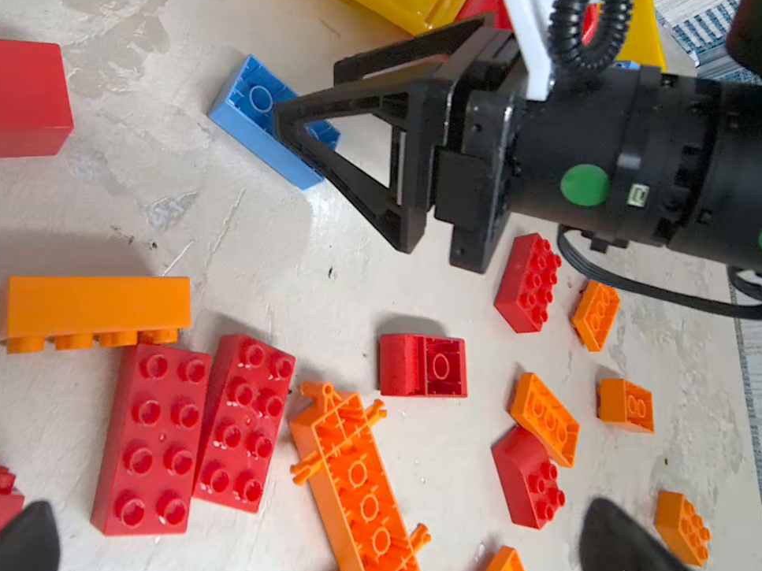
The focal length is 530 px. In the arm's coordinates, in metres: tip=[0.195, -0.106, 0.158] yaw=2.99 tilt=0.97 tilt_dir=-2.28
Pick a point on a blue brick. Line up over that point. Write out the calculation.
Blue brick: pixel (245, 103)
Spot straight below the gripper: (101, 458)
Error right in the picture ≈ 0.050 m
Error up in the picture ≈ 0.152 m
Picture right, in the arm's axes = (cos(yaw), sin(yaw)) = (cos(2.99), sin(2.99)) = (-0.989, 0.151)
Picture up, in the arm's axes = (-sin(yaw), cos(yaw)) = (-0.151, -0.989)
Move = error right * picture right + error up * picture up = 0.050 * (-0.989, 0.151) + 0.152 * (-0.151, -0.989) = (-0.072, -0.143) m
New position = tip + move = (0.195, -0.106) + (-0.072, -0.143) = (0.123, -0.249) m
Distance to move = sqrt((-0.072)^2 + (-0.143)^2) = 0.160 m
Lined up to begin with (within 0.02 m)? 0.160 >= 0.02, so no
